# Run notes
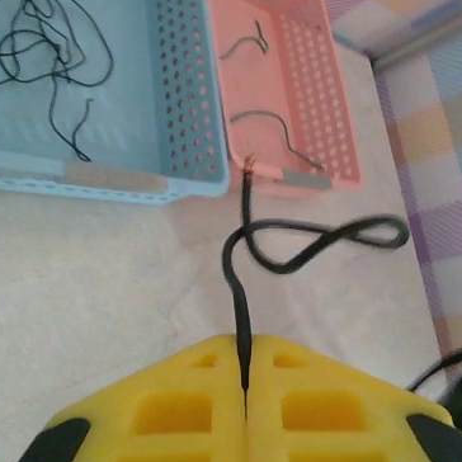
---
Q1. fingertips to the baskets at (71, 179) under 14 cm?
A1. No

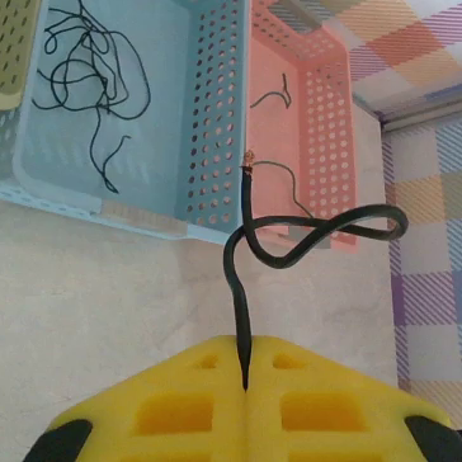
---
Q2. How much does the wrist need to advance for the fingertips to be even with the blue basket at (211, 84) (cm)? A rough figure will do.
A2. 44

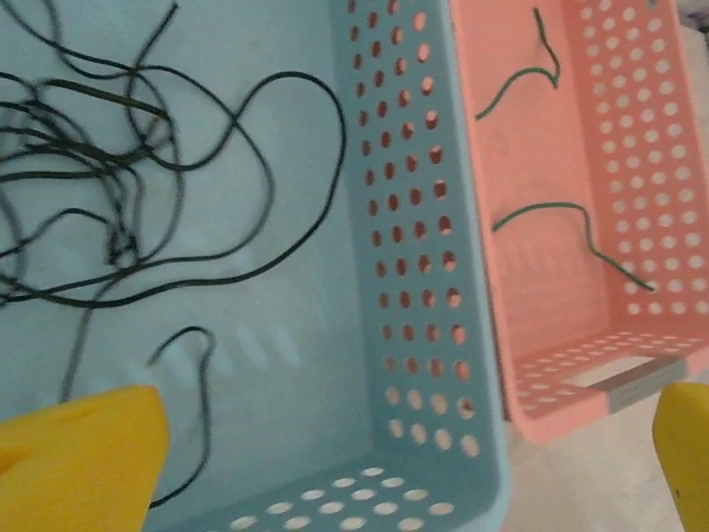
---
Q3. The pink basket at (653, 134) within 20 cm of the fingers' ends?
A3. No

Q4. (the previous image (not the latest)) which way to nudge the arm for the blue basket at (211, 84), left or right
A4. left

